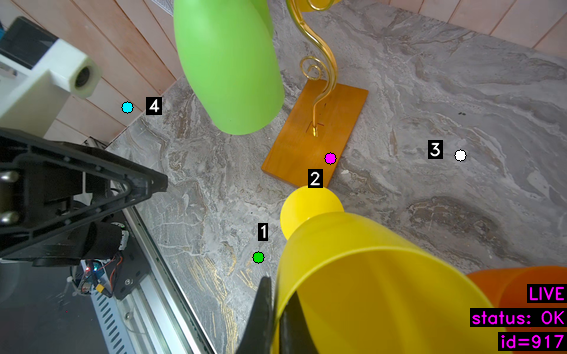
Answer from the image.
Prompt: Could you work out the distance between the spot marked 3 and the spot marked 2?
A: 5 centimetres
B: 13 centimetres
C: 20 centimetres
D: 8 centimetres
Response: C

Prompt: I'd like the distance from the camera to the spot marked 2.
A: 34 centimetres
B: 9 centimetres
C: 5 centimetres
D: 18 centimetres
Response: A

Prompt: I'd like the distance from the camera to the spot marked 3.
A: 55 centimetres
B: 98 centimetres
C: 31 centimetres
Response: C

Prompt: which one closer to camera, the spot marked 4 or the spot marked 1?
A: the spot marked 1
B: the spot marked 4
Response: A

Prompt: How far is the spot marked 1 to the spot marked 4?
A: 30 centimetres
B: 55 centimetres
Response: B

